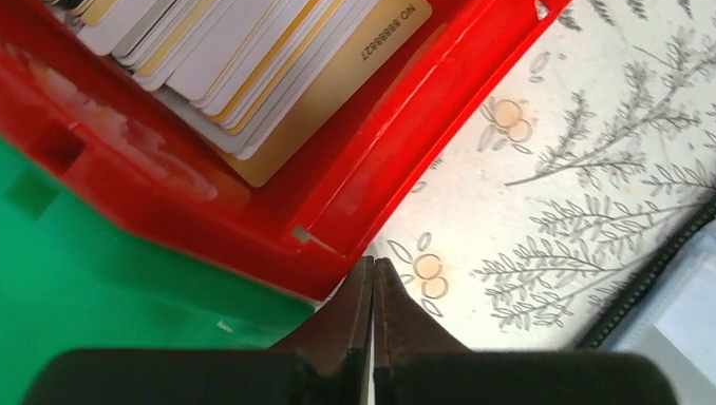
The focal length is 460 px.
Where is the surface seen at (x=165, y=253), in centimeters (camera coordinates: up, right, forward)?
(-1.1, -4.2, 10.2)

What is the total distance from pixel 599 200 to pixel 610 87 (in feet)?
0.137

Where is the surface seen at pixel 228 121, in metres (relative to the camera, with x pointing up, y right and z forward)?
(0.022, -0.034, 0.124)

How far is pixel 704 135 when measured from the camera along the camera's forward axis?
16.2 cm

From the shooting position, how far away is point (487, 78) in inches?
4.89

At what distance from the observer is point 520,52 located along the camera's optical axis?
12.6 centimetres

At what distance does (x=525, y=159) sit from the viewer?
160mm

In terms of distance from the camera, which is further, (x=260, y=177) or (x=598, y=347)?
(x=598, y=347)

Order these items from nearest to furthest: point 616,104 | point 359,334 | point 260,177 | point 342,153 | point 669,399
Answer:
point 669,399, point 359,334, point 342,153, point 260,177, point 616,104

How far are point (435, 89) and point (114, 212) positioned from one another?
3.08 inches

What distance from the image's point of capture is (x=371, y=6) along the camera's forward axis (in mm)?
127

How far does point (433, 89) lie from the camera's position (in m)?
0.114

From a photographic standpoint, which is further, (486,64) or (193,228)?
(486,64)

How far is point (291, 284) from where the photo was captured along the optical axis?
11.9 centimetres

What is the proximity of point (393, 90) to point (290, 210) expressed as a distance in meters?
0.039

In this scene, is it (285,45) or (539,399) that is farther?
(285,45)

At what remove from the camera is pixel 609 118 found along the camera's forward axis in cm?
16.1

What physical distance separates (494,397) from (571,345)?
0.156 m

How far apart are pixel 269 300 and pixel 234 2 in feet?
0.248

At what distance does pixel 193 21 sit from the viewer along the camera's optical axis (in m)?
0.112

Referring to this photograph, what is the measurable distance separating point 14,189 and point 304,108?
0.231 ft

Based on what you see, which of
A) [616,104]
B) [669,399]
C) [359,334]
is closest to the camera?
[669,399]

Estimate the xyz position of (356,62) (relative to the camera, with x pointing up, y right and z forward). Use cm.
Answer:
(4.1, 0.0, 13.2)
